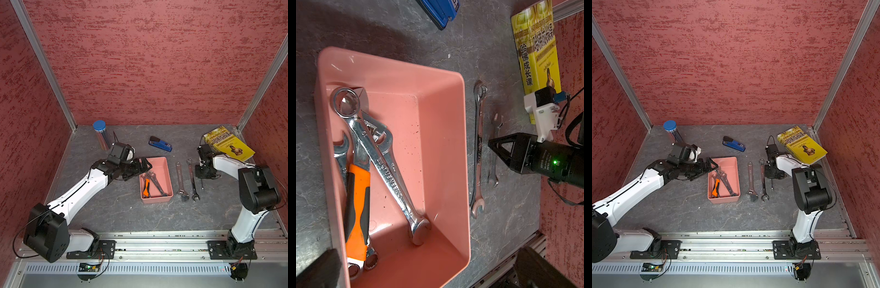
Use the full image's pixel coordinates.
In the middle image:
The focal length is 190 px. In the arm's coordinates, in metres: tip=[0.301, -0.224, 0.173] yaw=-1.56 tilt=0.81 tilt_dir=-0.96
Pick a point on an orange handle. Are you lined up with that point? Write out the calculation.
Orange handle: pixel (357, 205)
Going straight down, the gripper lands at: (339, 193)
Offset right in the image ≈ 0.014 m
Offset up in the image ≈ -0.012 m
Image right, in the arm's axes = (cos(yaw), sin(yaw)) = (cos(-1.56), sin(-1.56)) = (0.011, -1.000)
Image up, in the arm's axes = (-sin(yaw), cos(yaw)) = (1.000, 0.011)
Move = offset right · image right + offset up · image up = 0.014 · (0.011, -1.000) + (-0.012) · (1.000, 0.011) = (-0.012, -0.014) m
Goal = tip + move = (0.301, -0.224) + (-0.012, -0.014) = (0.289, -0.238) m
Distance to move = √((-0.012)² + (-0.014)²) = 0.018 m
Lined up (within 0.02 m)? 0.018 < 0.02, so yes
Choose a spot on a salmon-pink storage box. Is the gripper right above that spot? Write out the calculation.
Salmon-pink storage box: pixel (423, 131)
Going straight down, the gripper lands at: (339, 193)
Offset right in the image ≈ 0.120 m
Offset up in the image ≈ 0.070 m
Image right, in the arm's axes = (cos(yaw), sin(yaw)) = (cos(-1.56), sin(-1.56)) = (0.011, -1.000)
Image up, in the arm's axes = (-sin(yaw), cos(yaw)) = (1.000, 0.011)
Move = offset right · image right + offset up · image up = 0.120 · (0.011, -1.000) + 0.070 · (1.000, 0.011) = (0.071, -0.119) m
Goal = tip + move = (0.301, -0.224) + (0.071, -0.119) = (0.372, -0.343) m
Distance to move = √(0.071² + (-0.119)²) = 0.139 m
Lined up (within 0.02 m)? 0.139 ≥ 0.02, so no
